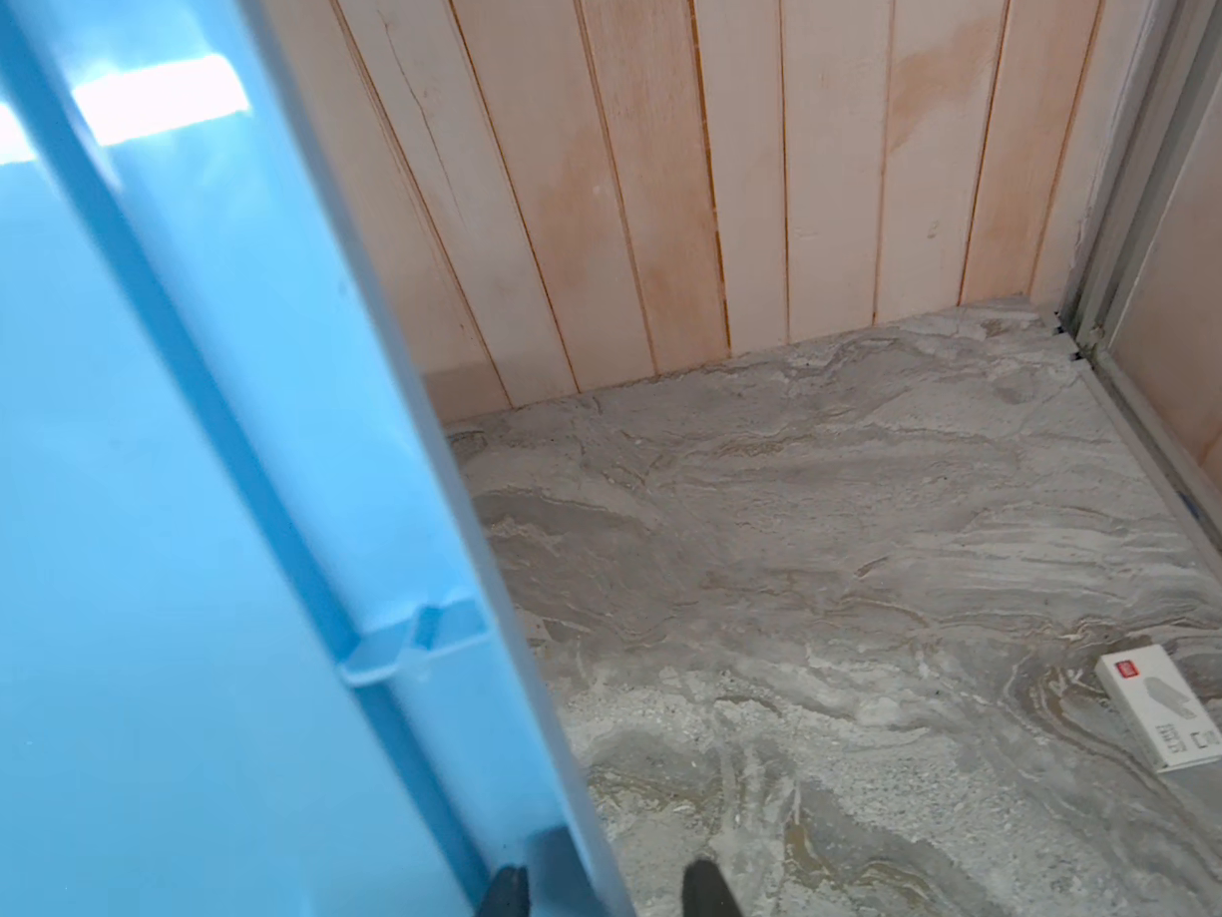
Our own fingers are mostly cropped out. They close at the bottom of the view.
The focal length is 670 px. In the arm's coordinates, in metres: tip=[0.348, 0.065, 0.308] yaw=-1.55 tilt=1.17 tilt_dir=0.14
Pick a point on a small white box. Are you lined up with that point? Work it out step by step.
Small white box: pixel (1139, 676)
Spot straight below the gripper: (595, 899)
Offset right in the image ≈ 0.219 m
Offset up in the image ≈ 0.139 m
Image right, in the arm's axes = (cos(yaw), sin(yaw)) = (cos(-1.55), sin(-1.55)) = (0.021, -1.000)
Image up, in the arm's axes = (-sin(yaw), cos(yaw)) = (1.000, 0.021)
Move = offset right × image right + offset up × image up = 0.219 × (0.021, -1.000) + 0.139 × (1.000, 0.021) = (0.144, -0.216) m
New position = tip + move = (0.348, 0.065) + (0.144, -0.216) = (0.492, -0.151) m
Length of the move = √(0.144² + (-0.216)²) = 0.260 m
Lined up (within 0.02 m)? 0.260 ≥ 0.02, so no
